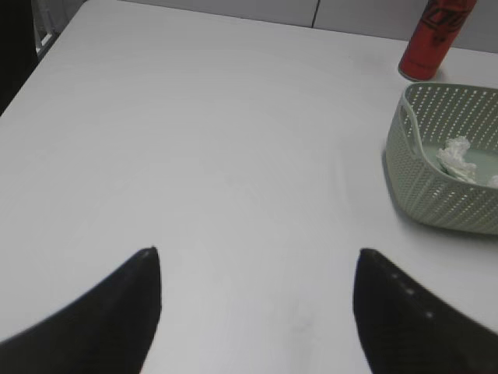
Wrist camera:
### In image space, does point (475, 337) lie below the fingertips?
Yes.

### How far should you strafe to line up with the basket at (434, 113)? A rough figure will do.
Roughly 8 in to the right.

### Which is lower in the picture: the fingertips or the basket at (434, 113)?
The fingertips are lower in the picture.

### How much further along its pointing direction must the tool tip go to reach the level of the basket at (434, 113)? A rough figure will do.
About 14 in, forward only.

